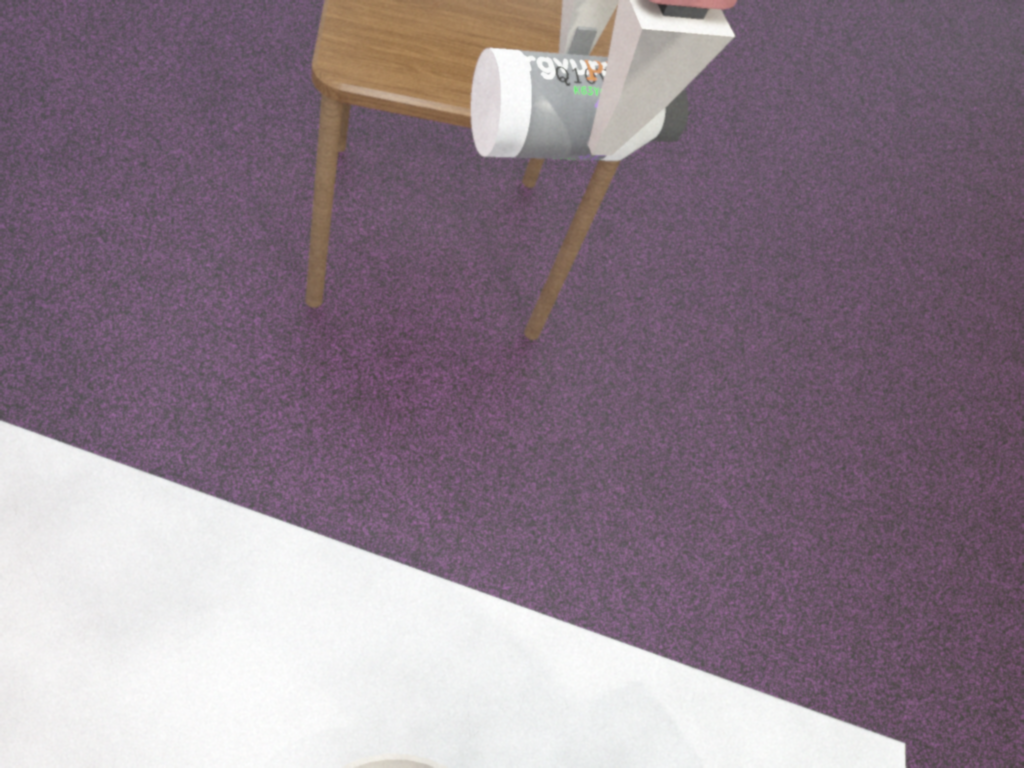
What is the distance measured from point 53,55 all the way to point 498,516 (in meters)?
1.202

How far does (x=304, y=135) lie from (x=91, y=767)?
4.488 feet

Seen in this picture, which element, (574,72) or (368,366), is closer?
(574,72)

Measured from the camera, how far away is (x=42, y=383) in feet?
4.069

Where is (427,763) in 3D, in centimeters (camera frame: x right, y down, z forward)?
(-4.8, 21.3, 48.1)

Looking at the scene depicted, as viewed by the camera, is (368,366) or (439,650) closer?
(439,650)

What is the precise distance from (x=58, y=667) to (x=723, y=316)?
4.509 feet

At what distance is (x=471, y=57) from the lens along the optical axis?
1.152 metres

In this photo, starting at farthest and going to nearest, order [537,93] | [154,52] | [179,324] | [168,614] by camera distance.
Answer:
[154,52]
[179,324]
[168,614]
[537,93]

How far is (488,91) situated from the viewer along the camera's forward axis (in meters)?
0.423

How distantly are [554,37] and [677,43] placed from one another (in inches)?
37.15

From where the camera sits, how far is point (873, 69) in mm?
2300

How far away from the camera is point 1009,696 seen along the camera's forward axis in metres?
1.355

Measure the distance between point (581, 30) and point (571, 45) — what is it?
1.0 centimetres

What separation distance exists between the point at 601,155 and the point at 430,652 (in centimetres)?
32.6

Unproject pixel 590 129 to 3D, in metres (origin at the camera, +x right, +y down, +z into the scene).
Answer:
(0.039, -0.127, 0.426)

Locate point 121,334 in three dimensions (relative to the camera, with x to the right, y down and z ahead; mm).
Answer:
(-601, -76, 1315)

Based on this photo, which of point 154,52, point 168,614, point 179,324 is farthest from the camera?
point 154,52

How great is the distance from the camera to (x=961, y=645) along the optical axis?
4.543 ft

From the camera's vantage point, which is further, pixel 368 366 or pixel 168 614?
pixel 368 366

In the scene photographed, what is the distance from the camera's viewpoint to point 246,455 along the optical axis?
1258mm

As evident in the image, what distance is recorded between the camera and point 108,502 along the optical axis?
55.2cm

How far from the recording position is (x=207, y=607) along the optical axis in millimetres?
532
